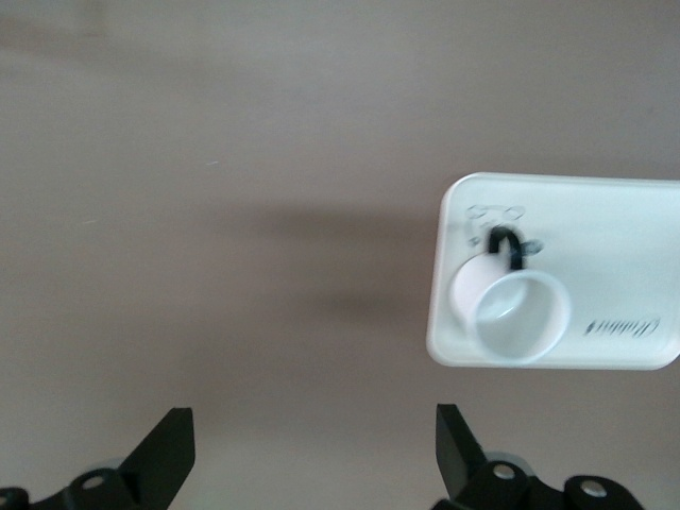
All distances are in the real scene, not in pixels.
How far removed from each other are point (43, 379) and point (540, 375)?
58.4cm

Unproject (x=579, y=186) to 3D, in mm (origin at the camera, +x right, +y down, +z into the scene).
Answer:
(250, -77, 432)

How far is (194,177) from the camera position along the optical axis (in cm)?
41.6

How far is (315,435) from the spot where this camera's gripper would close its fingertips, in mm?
372

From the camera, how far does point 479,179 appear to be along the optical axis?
0.426 meters

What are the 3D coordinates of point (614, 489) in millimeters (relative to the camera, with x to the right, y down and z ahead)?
(62, 53, 94)

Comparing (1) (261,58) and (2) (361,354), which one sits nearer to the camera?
(1) (261,58)

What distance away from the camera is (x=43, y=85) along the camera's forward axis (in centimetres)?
38.8

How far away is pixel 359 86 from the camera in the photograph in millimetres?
399

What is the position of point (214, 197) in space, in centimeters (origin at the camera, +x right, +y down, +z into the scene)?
(-13.3, -6.4, 42.2)

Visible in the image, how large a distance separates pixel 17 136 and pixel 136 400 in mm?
306

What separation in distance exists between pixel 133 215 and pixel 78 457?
31.7 centimetres

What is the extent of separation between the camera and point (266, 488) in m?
0.522

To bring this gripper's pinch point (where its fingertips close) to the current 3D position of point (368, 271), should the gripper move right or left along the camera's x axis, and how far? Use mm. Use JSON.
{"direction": "right", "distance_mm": 37}

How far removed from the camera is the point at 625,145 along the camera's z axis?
0.422m

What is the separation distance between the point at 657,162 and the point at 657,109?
5.3cm

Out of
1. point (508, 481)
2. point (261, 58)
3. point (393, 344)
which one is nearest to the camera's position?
point (508, 481)

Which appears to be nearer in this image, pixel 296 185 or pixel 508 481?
pixel 508 481

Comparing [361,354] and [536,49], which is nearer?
[536,49]

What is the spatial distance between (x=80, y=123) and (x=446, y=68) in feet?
1.184

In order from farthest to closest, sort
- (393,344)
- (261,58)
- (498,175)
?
1. (393,344)
2. (498,175)
3. (261,58)

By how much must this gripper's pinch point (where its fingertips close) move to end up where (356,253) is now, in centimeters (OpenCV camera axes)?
(2.4, -6.9, 28.0)

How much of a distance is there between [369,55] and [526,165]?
19.5 centimetres

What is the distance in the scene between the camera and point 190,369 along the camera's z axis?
0.473 metres

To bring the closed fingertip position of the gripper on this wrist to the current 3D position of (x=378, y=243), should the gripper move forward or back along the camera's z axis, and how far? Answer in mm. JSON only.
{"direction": "forward", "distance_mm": 278}

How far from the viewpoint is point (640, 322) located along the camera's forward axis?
1.575 feet

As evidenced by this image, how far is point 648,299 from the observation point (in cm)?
47.2
